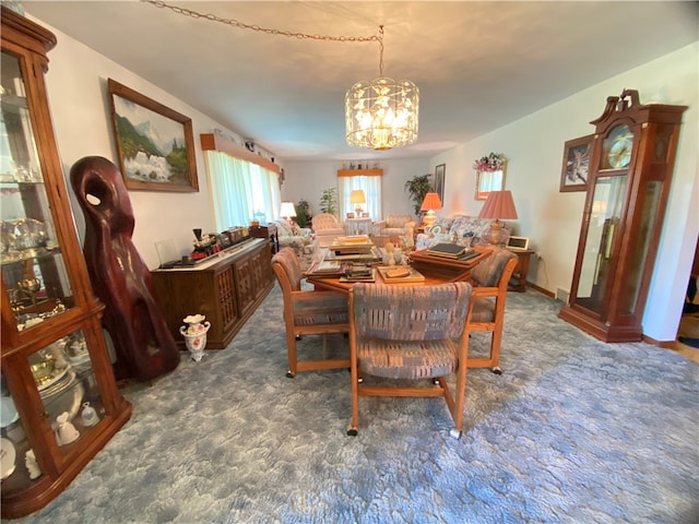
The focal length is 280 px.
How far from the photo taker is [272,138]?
4754 mm

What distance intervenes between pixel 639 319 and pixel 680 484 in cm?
161

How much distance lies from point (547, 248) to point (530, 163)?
122 centimetres

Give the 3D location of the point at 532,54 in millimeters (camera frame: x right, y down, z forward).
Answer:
(1340, -1524, 2064)

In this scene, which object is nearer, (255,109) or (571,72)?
(571,72)

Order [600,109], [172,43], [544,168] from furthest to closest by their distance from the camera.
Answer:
[544,168], [600,109], [172,43]

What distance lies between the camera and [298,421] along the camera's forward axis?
1633 millimetres

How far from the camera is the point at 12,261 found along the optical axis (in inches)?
50.1

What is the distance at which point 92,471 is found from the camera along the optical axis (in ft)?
4.44

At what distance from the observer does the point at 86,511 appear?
1178 mm

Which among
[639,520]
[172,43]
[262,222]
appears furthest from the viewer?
[262,222]

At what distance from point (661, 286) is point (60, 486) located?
13.1ft

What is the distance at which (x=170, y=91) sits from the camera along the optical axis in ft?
8.73

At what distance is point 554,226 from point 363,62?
2.93 meters

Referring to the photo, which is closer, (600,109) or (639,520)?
(639,520)

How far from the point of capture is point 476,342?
8.02 feet

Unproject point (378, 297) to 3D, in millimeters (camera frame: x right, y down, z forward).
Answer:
(122, 150, 1189)

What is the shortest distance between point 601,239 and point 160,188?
4005 mm

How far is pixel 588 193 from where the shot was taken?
262cm

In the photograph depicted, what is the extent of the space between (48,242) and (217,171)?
2627 mm

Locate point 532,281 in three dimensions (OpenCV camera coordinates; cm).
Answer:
(251, 26, 386)

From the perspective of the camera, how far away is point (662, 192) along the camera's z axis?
2.19 metres

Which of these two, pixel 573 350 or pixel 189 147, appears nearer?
pixel 573 350
